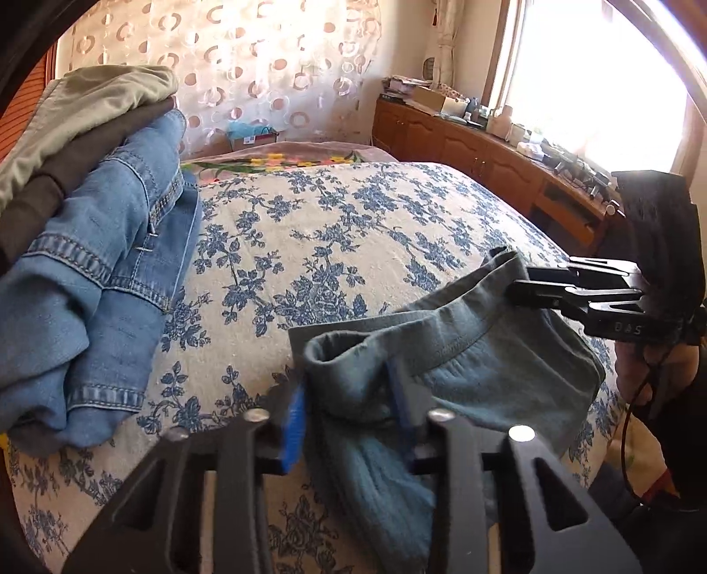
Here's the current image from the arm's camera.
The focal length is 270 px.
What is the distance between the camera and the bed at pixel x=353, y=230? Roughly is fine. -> Its depth is about 25 cm.
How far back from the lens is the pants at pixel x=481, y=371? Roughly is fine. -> Somewhere near 15 cm.
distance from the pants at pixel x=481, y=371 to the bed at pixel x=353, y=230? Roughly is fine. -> I get 17 cm.
